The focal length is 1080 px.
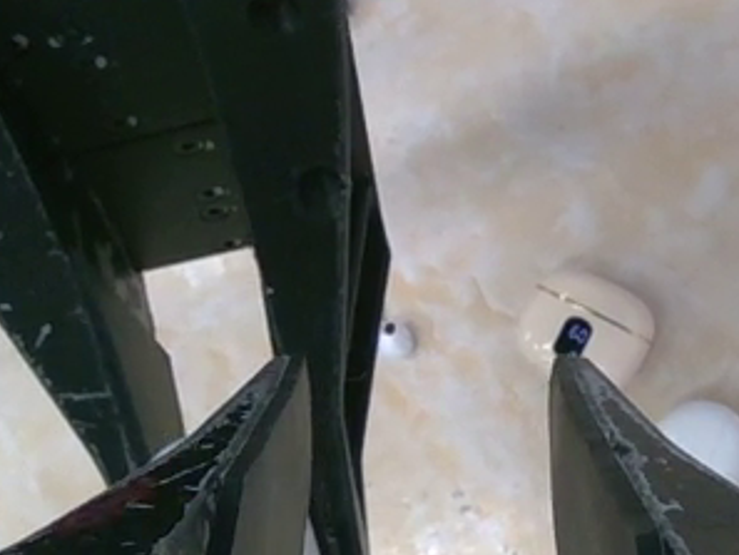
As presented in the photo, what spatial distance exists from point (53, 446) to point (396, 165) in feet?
0.701

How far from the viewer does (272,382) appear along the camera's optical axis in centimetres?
13.0

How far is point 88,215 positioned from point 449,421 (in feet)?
0.973

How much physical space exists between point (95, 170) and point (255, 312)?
1.049ft

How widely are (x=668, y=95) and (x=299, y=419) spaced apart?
377 mm

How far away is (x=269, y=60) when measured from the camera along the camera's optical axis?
0.156 metres

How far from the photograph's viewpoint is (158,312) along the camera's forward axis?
1.745 feet

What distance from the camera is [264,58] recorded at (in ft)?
0.511

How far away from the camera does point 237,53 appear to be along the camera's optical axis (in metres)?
0.154

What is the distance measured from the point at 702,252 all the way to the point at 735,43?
0.096 m

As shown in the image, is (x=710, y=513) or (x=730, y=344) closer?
(x=710, y=513)

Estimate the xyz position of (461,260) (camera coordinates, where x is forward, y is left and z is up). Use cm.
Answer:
(48.3, -4.2, 0.8)

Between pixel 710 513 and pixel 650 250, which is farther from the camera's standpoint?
pixel 650 250

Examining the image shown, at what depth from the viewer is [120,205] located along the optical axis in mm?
207

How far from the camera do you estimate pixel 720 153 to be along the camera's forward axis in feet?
1.485

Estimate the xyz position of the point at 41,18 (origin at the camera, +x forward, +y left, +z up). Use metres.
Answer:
(0.162, 0.048, 0.038)

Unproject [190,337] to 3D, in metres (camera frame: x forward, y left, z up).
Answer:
(0.523, 0.084, -0.028)

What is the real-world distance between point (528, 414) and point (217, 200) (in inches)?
10.72

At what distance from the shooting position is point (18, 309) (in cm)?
17.7

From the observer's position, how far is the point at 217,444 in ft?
0.359
